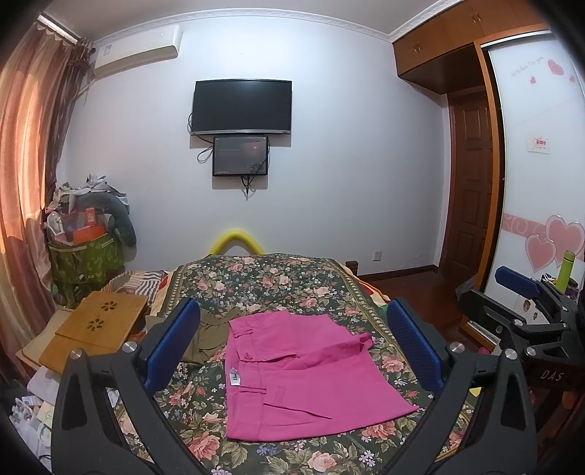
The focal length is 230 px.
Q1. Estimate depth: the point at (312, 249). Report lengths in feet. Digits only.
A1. 6.1

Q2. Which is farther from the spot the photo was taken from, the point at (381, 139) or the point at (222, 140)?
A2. point at (381, 139)

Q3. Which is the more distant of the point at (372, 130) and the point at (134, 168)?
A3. point at (372, 130)

